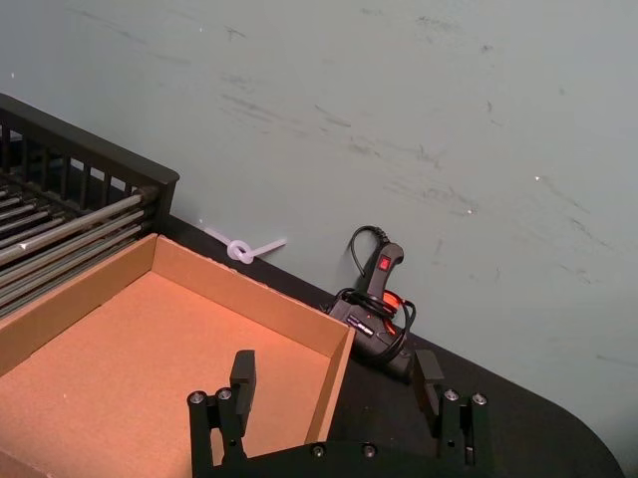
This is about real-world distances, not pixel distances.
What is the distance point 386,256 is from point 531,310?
0.509 ft

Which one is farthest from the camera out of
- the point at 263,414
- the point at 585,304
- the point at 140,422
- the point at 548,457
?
the point at 585,304

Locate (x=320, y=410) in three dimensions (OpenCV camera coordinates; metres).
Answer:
(-0.001, 0.116, 0.274)

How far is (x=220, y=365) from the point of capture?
304 millimetres

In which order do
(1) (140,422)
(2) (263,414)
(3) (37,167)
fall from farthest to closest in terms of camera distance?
(3) (37,167), (2) (263,414), (1) (140,422)

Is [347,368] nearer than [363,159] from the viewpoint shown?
Yes

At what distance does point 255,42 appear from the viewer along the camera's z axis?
37.3 centimetres

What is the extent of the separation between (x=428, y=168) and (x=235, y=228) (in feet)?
0.738

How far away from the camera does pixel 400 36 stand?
33.6cm

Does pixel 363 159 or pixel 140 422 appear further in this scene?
pixel 363 159

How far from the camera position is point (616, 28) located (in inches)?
11.47

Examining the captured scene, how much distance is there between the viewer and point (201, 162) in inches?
17.27

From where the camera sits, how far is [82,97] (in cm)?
45.5

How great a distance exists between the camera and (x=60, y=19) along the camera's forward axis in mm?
427

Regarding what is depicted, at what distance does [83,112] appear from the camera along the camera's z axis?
1.516 ft

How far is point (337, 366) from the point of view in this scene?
0.990 feet

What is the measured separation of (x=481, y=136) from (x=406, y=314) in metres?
0.172

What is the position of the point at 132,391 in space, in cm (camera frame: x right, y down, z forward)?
(-12.6, 9.8, 25.9)

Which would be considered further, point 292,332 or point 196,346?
point 292,332

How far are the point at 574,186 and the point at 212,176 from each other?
0.358 metres

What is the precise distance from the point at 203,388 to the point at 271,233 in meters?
0.203

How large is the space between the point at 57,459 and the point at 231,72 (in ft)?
1.133

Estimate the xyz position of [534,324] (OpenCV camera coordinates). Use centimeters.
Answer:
(21.4, 8.0, 39.0)
